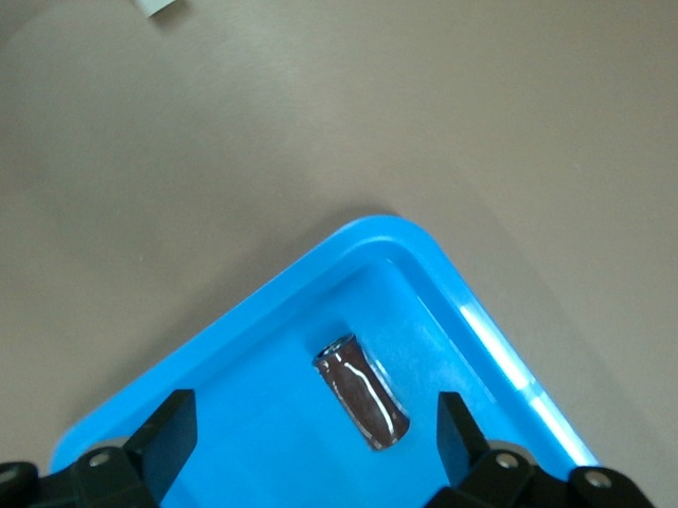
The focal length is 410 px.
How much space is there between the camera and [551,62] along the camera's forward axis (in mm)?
240

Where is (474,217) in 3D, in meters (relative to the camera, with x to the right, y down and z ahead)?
(0.079, -0.025, 0.246)

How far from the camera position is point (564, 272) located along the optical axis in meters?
0.245

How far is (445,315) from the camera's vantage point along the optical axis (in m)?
0.235

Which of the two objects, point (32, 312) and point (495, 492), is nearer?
point (495, 492)

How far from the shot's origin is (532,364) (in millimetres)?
249

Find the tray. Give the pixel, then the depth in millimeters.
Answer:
(245,424), 255 millimeters

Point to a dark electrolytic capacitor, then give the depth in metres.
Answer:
(360,391), 0.226 metres

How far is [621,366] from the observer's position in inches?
9.68

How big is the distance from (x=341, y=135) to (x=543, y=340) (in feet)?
0.571

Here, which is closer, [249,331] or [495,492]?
[495,492]

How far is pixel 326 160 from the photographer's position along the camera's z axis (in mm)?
249

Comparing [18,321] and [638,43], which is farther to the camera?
[18,321]

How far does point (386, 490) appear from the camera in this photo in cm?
25.3

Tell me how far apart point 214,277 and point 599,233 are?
23.4 centimetres

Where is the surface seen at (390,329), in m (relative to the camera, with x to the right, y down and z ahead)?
(0.029, 0.043, 0.250)

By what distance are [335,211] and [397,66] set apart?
0.094 m

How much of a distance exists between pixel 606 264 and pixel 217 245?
236 millimetres

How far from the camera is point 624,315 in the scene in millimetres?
244
